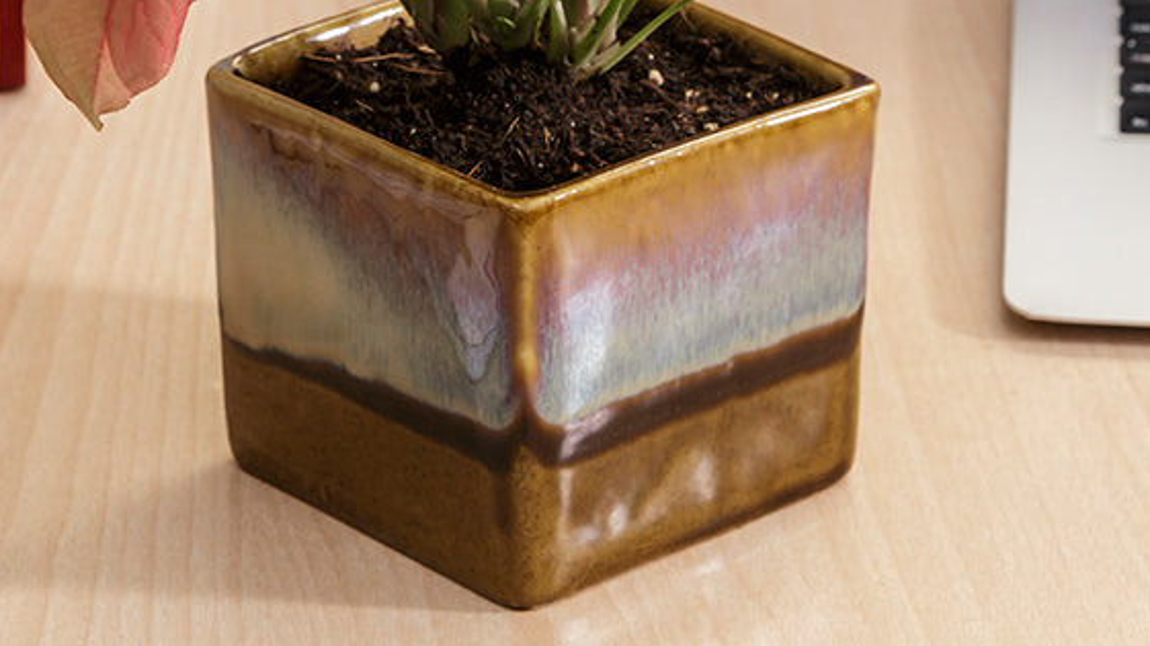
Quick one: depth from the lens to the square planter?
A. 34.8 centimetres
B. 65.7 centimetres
B
